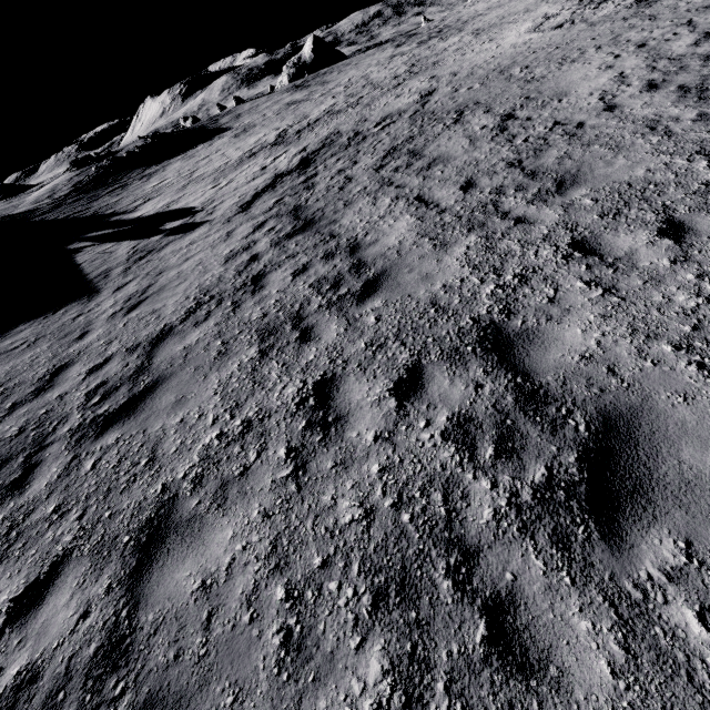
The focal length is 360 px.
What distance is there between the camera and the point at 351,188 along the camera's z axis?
10336 millimetres

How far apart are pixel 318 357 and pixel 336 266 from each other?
266 centimetres

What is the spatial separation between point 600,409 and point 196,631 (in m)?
3.79

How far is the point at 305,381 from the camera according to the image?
4.54 m

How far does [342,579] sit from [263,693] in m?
0.80

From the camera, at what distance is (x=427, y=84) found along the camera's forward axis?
725 inches

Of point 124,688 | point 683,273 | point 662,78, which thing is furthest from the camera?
point 662,78

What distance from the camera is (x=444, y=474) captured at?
3109 millimetres

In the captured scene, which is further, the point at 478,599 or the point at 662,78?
the point at 662,78

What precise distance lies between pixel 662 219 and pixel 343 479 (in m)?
5.52

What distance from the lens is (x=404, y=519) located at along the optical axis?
2906 mm

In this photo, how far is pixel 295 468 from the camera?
3562 millimetres

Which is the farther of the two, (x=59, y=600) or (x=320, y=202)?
(x=320, y=202)

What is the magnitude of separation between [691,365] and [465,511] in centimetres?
251

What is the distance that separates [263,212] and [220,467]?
31.2ft

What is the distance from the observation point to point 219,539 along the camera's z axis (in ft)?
10.5

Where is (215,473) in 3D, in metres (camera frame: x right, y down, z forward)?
(-1.49, 1.27, 3.81)

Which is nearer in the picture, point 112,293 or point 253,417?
point 253,417

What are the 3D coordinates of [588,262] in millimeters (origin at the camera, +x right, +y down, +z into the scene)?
(3094, -1227, 4703)

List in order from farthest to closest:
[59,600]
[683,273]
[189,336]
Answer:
[189,336] → [683,273] → [59,600]

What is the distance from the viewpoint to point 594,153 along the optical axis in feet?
22.8

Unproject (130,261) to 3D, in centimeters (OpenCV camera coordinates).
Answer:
(-728, -304, 1151)

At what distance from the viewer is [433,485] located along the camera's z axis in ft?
10.0
